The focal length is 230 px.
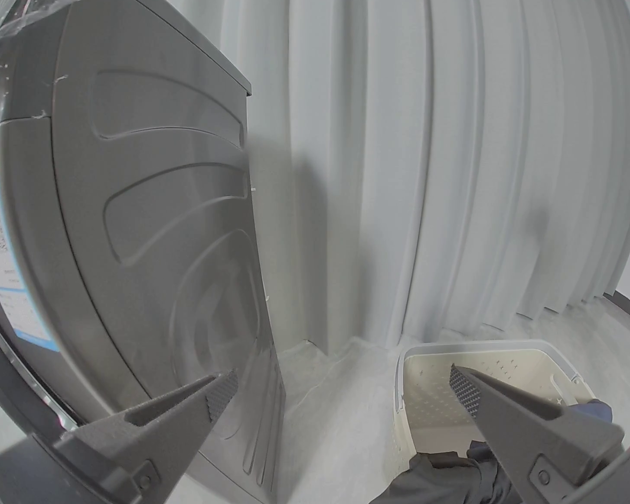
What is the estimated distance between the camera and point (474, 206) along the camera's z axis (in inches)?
25.56

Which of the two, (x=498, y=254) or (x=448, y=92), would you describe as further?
(x=498, y=254)

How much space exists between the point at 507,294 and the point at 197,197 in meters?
1.085

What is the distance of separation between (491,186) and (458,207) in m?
0.176

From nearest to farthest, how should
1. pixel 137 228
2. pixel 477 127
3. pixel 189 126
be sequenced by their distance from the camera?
pixel 137 228, pixel 189 126, pixel 477 127

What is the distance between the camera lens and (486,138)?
55.7 cm

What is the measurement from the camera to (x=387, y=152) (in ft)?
1.881

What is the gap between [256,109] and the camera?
50.4 centimetres

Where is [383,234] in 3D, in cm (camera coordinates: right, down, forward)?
(20.5, -5.5, 66.3)

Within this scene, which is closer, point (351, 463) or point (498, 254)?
point (351, 463)

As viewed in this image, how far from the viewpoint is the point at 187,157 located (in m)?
0.201

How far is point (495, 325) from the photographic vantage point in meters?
0.798

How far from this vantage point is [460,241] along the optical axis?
2.003 ft

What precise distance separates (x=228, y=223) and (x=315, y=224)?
1.109 ft

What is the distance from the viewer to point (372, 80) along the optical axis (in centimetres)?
52.5

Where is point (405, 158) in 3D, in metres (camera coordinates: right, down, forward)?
(0.235, -0.251, 0.546)

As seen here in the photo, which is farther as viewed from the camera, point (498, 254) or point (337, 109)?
point (498, 254)

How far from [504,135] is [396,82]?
1.278 ft

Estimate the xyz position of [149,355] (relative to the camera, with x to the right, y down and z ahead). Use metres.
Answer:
(-0.124, 0.075, 0.139)

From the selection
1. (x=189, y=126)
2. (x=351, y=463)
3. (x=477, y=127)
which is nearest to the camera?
(x=189, y=126)

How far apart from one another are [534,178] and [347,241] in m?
0.733

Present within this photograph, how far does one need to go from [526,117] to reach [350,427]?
3.614 feet

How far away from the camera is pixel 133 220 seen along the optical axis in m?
0.135
